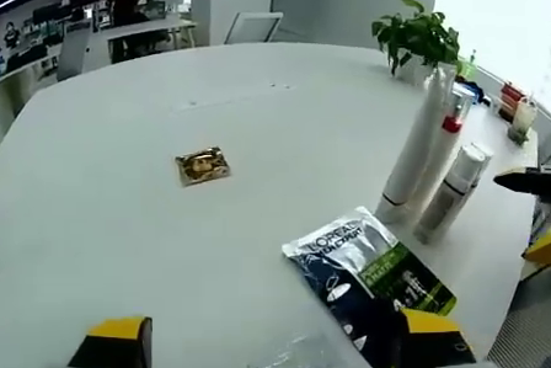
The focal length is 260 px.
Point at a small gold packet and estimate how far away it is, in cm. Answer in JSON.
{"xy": [202, 166], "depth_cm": 33.2}
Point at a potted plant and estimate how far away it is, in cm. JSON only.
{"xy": [421, 38], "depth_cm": 65.8}
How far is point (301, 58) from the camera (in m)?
0.844
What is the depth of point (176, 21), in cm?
211.1
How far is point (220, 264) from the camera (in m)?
0.232
